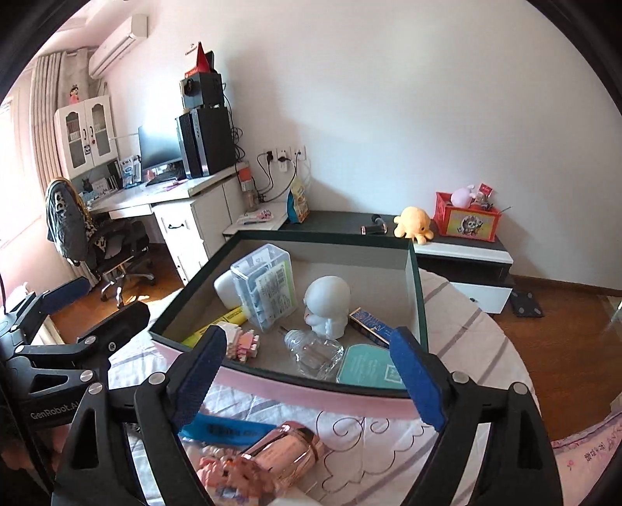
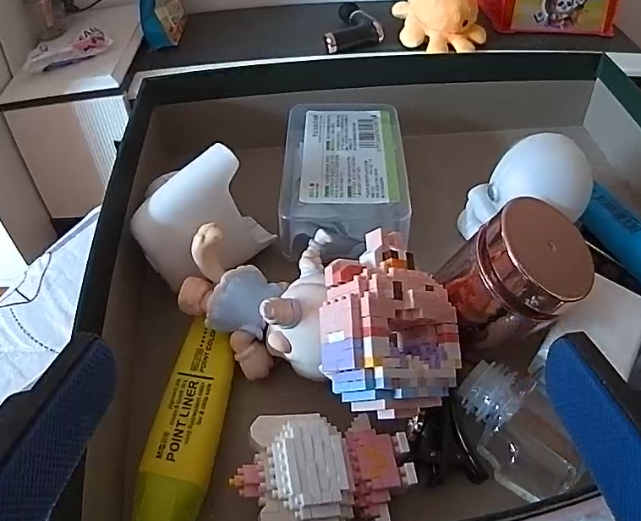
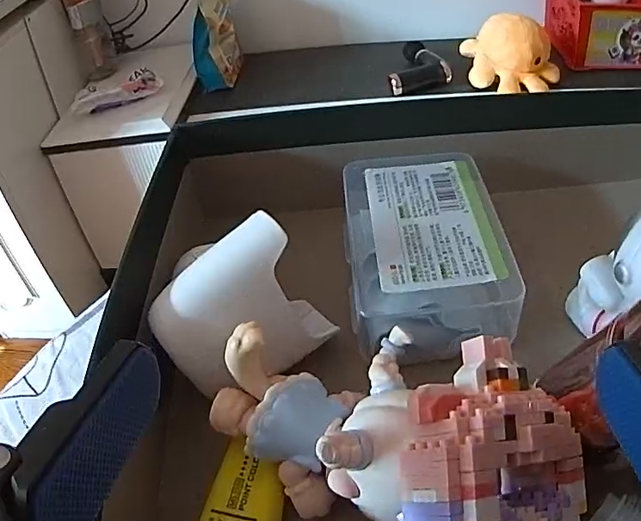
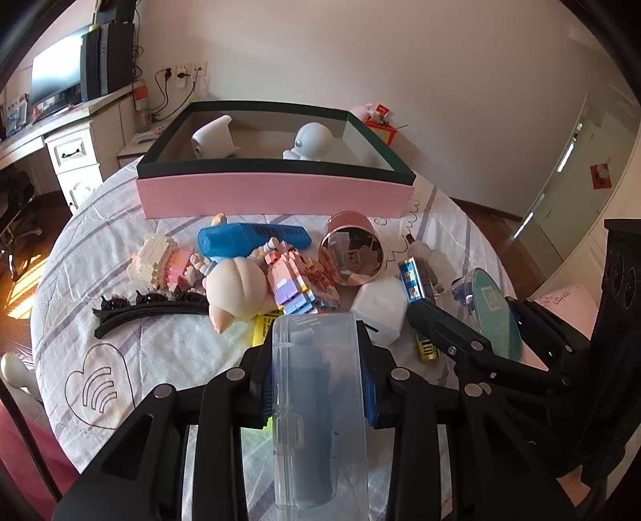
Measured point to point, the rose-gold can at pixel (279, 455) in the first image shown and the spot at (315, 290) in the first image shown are 6 inches apart.
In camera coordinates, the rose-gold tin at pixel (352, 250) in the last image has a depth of 7 inches.
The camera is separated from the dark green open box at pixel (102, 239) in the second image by 7 inches.
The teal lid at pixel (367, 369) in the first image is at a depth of 7 inches.
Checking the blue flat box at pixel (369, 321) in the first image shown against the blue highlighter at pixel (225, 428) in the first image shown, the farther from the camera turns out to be the blue flat box.
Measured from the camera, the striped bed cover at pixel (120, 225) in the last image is 7 inches away.
